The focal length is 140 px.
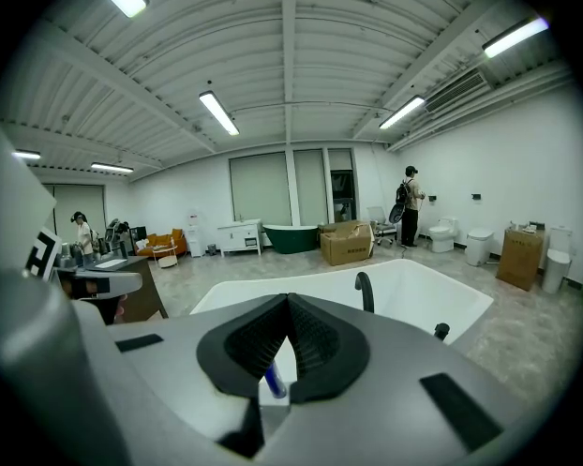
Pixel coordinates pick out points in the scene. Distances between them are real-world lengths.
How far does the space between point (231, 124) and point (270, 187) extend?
1.82 meters

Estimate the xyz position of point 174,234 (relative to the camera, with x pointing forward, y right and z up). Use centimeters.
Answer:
(330.7, -327.2, -6.3)

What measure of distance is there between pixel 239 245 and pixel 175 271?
1484mm

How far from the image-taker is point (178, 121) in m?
1.57

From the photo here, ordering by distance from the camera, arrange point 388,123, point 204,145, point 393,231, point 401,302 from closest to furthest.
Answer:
point 401,302 < point 388,123 < point 204,145 < point 393,231

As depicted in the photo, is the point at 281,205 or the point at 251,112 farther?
the point at 281,205

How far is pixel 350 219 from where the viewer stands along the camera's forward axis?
373.6cm

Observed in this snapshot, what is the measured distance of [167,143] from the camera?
2.23m

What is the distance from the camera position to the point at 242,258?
118.92 inches

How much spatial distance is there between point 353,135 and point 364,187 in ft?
4.43

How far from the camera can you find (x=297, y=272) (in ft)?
7.14

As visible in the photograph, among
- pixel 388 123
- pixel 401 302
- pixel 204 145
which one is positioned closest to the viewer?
pixel 401 302

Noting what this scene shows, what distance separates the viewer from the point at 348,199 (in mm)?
3648

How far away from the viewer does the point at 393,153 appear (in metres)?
3.23

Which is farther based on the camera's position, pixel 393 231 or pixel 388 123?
pixel 393 231

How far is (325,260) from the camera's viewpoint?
2512mm

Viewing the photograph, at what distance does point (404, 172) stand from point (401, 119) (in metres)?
1.47

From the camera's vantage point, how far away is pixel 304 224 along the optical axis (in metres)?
3.64

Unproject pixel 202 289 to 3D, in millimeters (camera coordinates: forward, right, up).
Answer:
(1760, -1265, -812)

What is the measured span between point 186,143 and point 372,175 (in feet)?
15.53

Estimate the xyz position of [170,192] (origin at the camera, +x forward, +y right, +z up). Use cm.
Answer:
(328.9, -354.1, 117.0)

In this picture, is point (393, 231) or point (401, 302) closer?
point (401, 302)

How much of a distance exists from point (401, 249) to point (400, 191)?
1176mm
